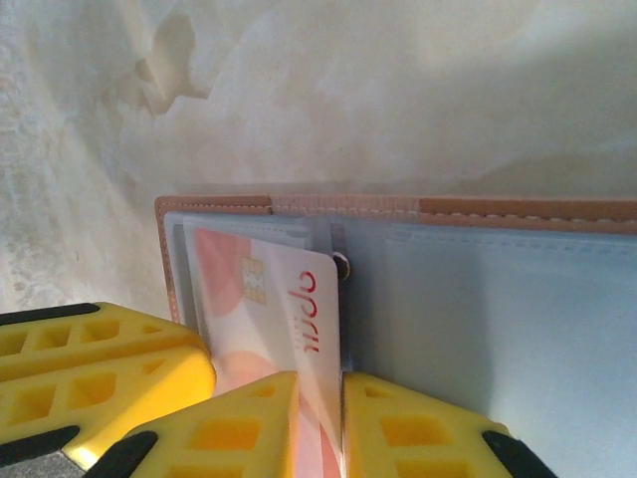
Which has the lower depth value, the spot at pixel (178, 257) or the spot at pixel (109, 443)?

the spot at pixel (109, 443)

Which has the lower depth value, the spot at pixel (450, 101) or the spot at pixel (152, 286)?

the spot at pixel (450, 101)

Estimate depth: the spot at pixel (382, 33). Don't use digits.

eight centimetres

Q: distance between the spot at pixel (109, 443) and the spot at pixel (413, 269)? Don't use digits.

eight centimetres

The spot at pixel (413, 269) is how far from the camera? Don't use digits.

seven centimetres

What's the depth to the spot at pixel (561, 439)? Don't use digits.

six centimetres

